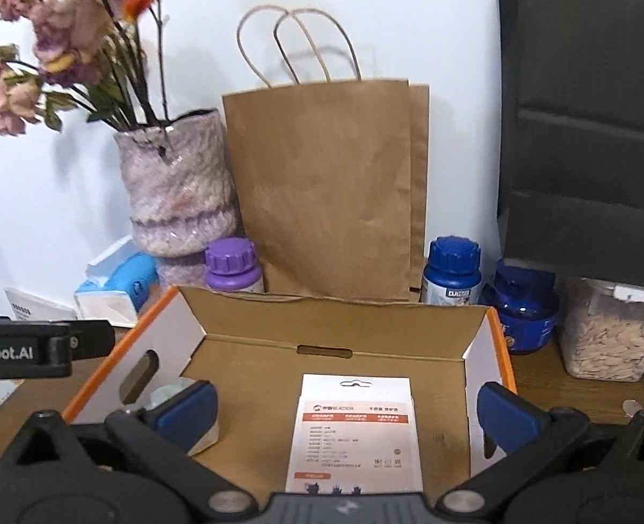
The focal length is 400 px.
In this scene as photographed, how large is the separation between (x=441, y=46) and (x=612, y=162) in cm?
20.1

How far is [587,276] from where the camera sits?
0.274m

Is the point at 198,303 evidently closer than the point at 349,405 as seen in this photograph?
No

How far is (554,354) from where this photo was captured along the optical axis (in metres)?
0.367

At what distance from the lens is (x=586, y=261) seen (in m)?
0.270

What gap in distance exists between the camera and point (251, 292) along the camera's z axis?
414 millimetres

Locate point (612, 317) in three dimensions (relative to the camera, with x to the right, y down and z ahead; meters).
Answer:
(0.265, 0.046, 0.292)

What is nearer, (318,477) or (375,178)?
(318,477)

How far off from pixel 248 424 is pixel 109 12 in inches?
15.06

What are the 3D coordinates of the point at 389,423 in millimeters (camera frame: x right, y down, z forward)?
(51, 124, 285)

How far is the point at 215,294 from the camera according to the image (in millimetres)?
405

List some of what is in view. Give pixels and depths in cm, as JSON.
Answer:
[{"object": "white printed card", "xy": [353, 429], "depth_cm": 28.1}]

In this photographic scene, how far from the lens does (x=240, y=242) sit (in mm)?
422

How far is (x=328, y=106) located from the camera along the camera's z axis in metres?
0.341

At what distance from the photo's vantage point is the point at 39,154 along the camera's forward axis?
2.030 ft

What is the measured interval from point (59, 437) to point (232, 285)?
1.127 ft

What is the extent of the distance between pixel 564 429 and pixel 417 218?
0.334 meters

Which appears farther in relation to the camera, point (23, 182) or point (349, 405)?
point (23, 182)
